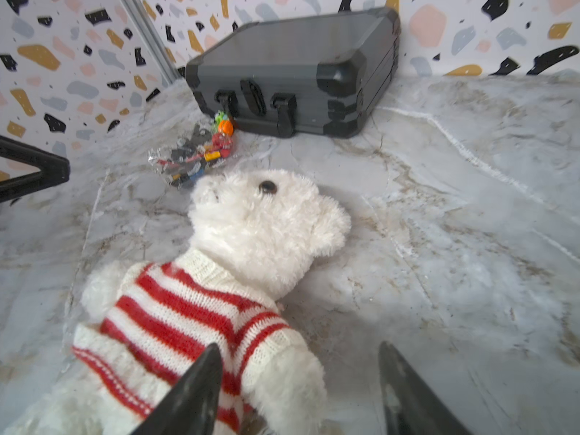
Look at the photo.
**For my depth test, please say which of the spot at (39, 186) and the spot at (400, 50) is the farther object.**
The spot at (400, 50)

**For my depth test, please say which of the spot at (67, 362) and the spot at (114, 349) is the farther object.**
The spot at (67, 362)

**For my depth test, please say which of the spot at (508, 366) and the spot at (73, 272) is the farther object.**
The spot at (73, 272)

**Depth to the spot at (396, 326), please. Round it.**
Approximately 20 cm

**What's the length of the vector from the spot at (508, 366) to the spot at (396, 326)? Round it.**
Approximately 7 cm

**How much is the distance from the spot at (400, 50) to the spot at (39, 186)? Round it.**
Approximately 53 cm

